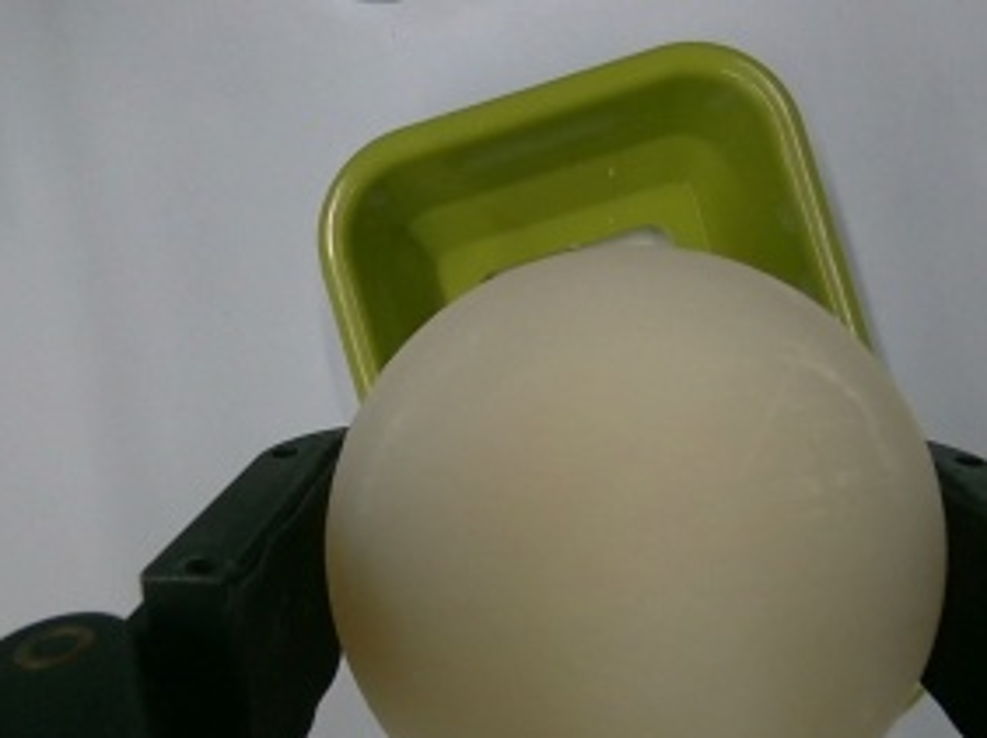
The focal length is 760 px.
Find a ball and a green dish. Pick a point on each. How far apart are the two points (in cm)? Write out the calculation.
Ball: at (638, 540), depth: about 7.1 cm
Green dish: at (649, 148), depth: about 15.7 cm
Difference across the image: about 6.9 cm
Depth difference = 15.7 - 7.1 = 8.6 cm
Straight-line distance = sqrt(difference across the image^2 + depth difference^2) = sqrt(6.9^2 + 8.6^2) = 11.0 cm
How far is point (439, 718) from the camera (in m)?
0.077
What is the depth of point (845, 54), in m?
0.173
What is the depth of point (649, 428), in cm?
7.1
